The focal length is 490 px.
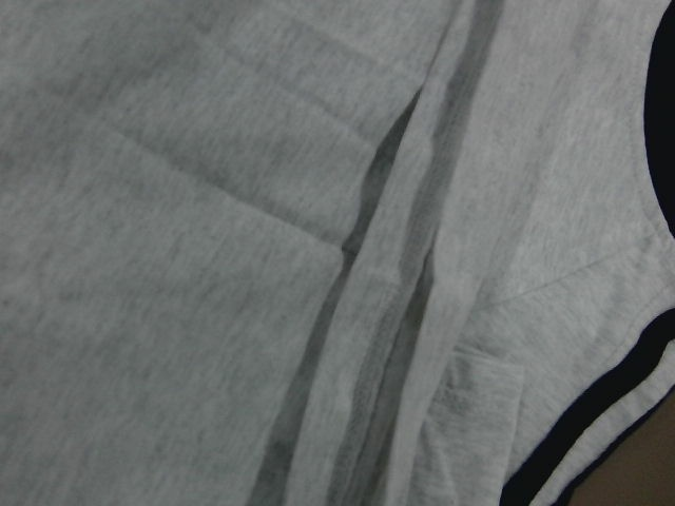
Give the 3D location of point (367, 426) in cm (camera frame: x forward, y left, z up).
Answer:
(17.0, -1.0, -6.1)

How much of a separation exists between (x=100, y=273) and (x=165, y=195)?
3.1 cm

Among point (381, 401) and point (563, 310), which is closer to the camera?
point (381, 401)

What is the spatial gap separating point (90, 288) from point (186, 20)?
0.091 meters

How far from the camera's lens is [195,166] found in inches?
6.26

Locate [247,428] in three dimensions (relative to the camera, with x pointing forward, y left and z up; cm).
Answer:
(16.1, 3.0, -5.9)

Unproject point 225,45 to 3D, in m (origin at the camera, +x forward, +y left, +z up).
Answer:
(0.162, 0.038, 0.069)

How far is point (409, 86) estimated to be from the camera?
0.178 metres

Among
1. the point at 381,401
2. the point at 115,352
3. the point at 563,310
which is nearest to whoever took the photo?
the point at 115,352

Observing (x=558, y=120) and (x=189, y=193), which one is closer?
(x=189, y=193)

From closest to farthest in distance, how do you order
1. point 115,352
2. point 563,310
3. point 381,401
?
1. point 115,352
2. point 381,401
3. point 563,310

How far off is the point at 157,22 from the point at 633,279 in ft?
0.670

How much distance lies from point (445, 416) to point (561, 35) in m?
0.156

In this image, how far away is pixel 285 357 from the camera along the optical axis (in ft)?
0.539

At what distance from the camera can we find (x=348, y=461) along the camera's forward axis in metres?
0.167

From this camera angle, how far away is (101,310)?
0.494 ft

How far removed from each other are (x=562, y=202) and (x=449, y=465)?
11.0cm

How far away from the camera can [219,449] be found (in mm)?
159

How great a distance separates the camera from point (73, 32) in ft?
0.495

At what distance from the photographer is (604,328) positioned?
197mm

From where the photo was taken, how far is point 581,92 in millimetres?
197

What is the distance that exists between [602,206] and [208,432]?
0.567 ft

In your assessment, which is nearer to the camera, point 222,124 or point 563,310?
point 222,124
